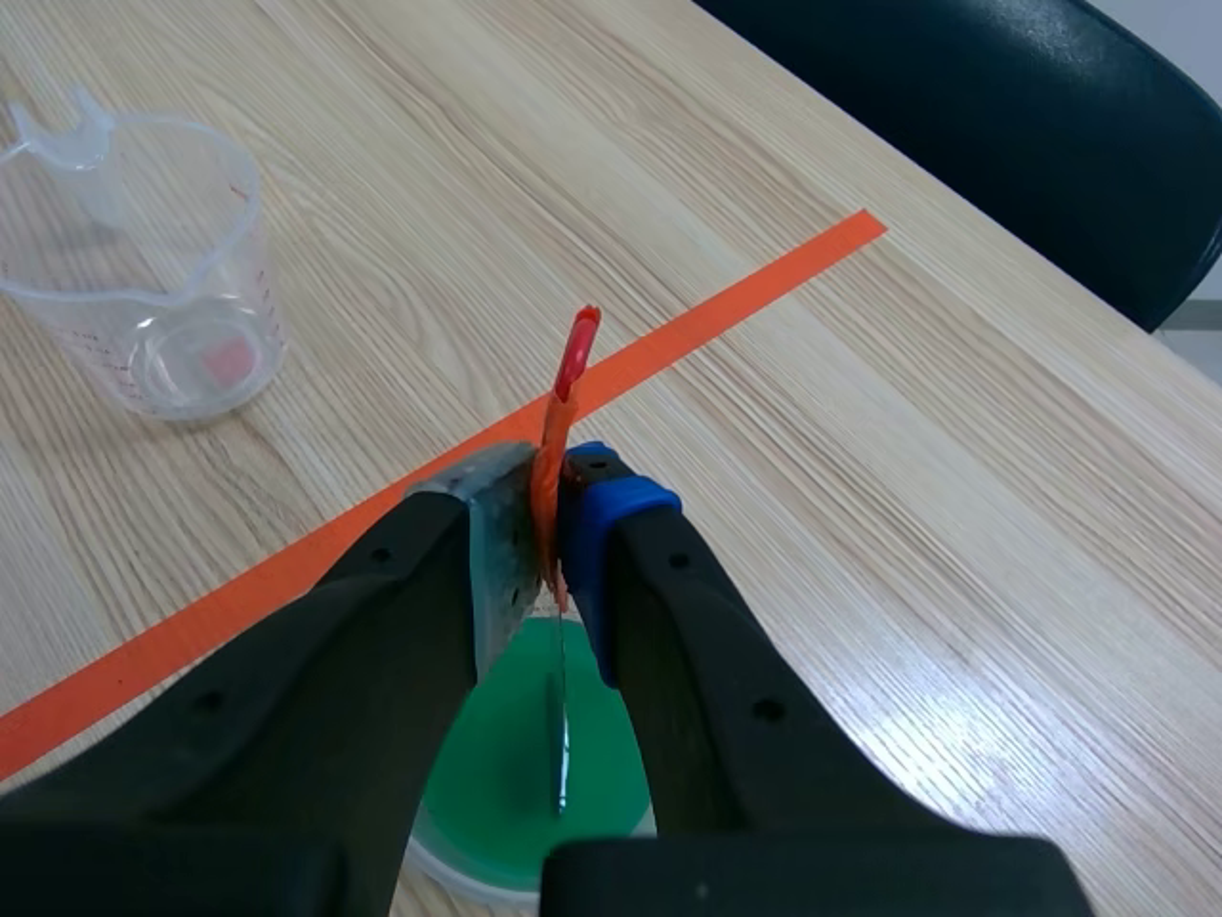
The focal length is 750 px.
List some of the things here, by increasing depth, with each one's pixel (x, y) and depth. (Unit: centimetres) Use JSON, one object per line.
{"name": "green round container", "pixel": [487, 820], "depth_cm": 23.0}
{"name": "orange tape strip", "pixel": [27, 732], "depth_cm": 24.2}
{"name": "clear plastic measuring cup", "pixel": [136, 241], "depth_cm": 34.5}
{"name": "black chair", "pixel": [1056, 123], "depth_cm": 43.6}

